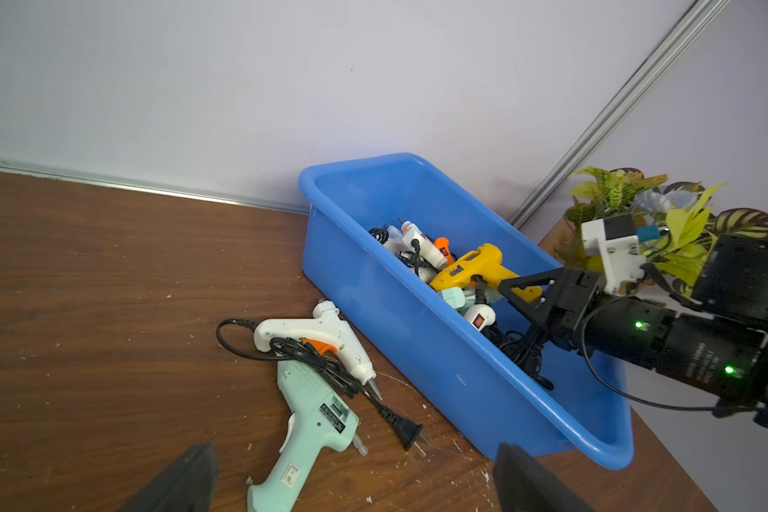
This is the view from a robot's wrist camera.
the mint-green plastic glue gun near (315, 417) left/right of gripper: left
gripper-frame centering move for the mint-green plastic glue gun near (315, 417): left 3.0 cm; down 12.9 cm
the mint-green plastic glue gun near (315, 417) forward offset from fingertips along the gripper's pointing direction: 12.1 cm
